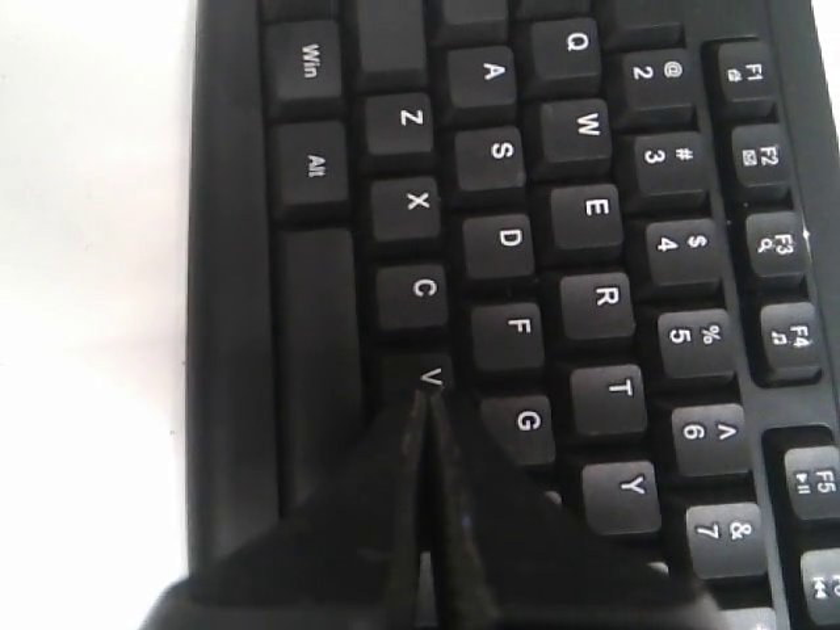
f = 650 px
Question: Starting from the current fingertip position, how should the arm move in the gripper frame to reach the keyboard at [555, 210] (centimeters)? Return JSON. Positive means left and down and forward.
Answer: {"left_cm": -2.8, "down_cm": -4.1, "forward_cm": 3.4}

